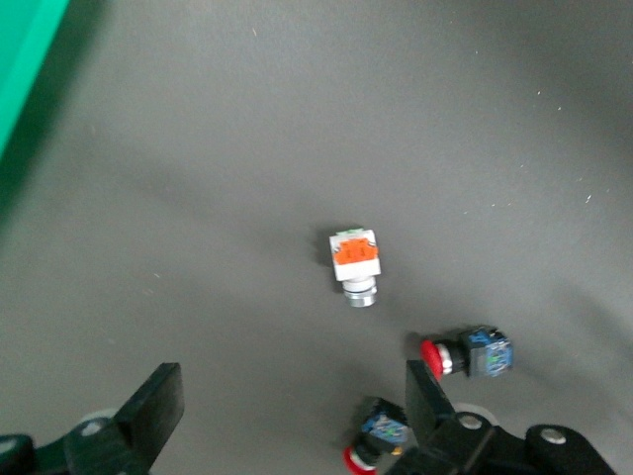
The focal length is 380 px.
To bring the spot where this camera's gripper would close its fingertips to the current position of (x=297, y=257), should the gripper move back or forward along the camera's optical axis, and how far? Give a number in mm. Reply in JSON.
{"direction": "forward", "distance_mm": 183}

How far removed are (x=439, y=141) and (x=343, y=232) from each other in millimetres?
111

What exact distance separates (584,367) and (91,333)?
0.50m

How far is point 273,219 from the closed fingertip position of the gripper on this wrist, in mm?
192

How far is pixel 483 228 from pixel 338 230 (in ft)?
0.43

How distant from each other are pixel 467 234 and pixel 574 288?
124 mm

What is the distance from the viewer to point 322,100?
1.003ft

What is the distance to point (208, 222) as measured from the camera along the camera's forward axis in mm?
335

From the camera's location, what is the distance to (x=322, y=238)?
342mm

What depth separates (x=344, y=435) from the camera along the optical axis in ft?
1.35

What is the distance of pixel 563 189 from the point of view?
1.093ft

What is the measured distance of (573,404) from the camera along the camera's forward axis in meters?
0.41

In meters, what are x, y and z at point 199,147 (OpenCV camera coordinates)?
(-0.099, -0.077, 0.315)

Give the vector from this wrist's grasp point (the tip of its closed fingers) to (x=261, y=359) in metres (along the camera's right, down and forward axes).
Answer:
(-0.047, 0.055, 0.216)

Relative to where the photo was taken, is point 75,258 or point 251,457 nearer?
point 75,258

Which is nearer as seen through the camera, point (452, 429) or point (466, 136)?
point (452, 429)

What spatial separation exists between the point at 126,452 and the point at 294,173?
0.850 ft

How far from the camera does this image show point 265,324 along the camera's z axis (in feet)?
1.21

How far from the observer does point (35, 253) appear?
1.114 ft

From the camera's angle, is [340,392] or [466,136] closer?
[466,136]

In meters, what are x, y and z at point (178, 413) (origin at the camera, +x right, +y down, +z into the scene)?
(-0.054, 0.066, 0.147)

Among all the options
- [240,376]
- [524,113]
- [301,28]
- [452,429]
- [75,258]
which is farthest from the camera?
[240,376]

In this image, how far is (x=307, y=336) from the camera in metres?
0.37

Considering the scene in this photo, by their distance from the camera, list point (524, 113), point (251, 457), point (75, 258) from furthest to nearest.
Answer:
point (251, 457) → point (75, 258) → point (524, 113)

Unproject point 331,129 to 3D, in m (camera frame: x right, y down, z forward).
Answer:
(0.010, -0.092, 0.313)

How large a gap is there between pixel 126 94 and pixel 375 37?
0.20m

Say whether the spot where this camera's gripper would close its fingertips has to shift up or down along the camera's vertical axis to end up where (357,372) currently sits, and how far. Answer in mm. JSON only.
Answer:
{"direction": "down", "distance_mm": 70}
